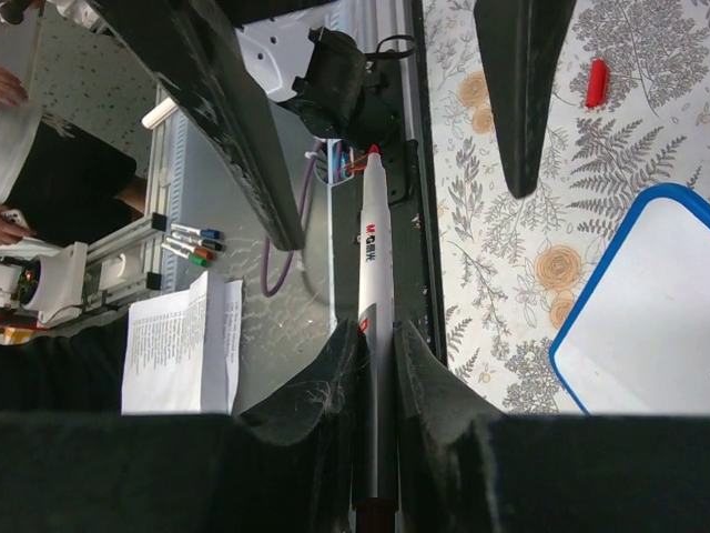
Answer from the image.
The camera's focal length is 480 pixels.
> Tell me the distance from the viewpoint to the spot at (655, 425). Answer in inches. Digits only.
1.3
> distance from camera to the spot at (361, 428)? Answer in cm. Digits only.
10.7
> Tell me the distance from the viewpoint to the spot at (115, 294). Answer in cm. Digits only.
86.0
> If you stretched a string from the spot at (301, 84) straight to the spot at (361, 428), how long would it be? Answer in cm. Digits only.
39.2
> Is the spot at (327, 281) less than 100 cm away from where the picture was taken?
yes
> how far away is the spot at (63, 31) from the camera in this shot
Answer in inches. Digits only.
86.3
